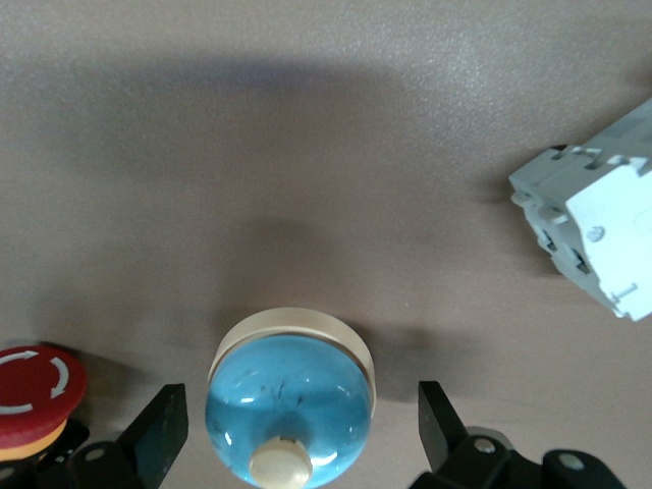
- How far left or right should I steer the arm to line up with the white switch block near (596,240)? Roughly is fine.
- Maybe 8 cm right.
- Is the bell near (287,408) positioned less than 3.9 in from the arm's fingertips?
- yep
